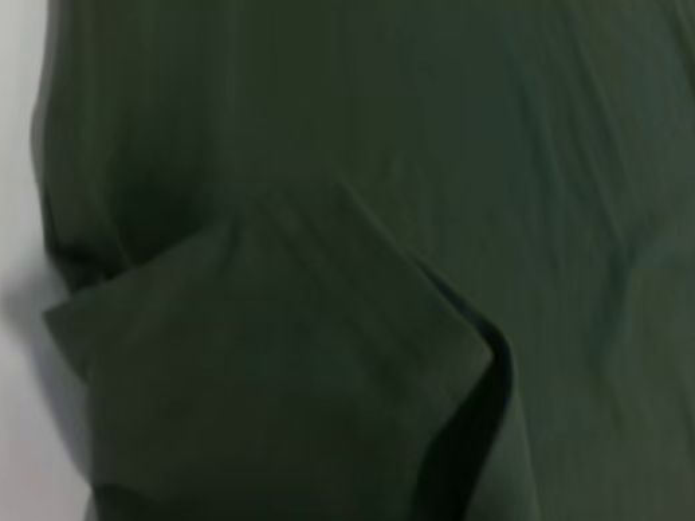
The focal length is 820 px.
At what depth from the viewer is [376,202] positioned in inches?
12.16

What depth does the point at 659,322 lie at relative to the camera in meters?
0.454

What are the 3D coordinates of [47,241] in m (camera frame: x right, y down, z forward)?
(-0.079, -0.005, 0.214)

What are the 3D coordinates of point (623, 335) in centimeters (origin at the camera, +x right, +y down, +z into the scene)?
(14.0, 3.8, 42.2)

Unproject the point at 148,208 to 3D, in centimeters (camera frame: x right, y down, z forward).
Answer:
(-5.7, -1.5, 23.4)

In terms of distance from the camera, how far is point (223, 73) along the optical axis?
0.269 metres

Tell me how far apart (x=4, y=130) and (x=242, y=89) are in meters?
0.085

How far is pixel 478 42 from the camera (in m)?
0.390

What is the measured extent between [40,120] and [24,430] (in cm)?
8.2

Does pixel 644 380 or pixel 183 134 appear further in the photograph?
pixel 644 380

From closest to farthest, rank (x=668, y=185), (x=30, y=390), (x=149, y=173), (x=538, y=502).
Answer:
1. (x=30, y=390)
2. (x=149, y=173)
3. (x=538, y=502)
4. (x=668, y=185)

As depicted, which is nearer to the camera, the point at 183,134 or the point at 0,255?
the point at 0,255

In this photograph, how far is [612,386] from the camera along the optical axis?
40.3 cm

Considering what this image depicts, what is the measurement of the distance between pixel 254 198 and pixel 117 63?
0.193ft

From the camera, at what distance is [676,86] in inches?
21.87

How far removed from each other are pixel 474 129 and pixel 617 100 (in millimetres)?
156

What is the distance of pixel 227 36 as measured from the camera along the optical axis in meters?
0.274

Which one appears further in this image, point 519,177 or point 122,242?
point 519,177

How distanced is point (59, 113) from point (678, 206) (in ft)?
1.320

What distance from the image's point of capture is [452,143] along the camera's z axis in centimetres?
35.6

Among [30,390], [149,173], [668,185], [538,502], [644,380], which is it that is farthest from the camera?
[668,185]

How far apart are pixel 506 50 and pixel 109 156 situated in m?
0.242

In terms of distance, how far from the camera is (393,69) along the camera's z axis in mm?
338
